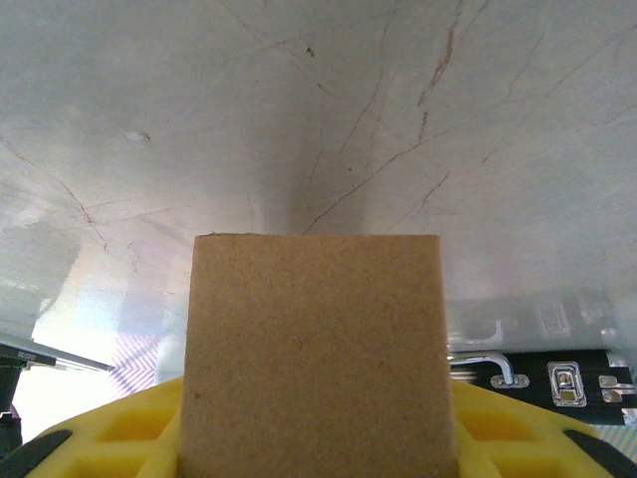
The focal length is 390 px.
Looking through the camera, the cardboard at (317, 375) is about 6.3cm away.
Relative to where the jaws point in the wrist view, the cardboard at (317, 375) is 2.5cm up.
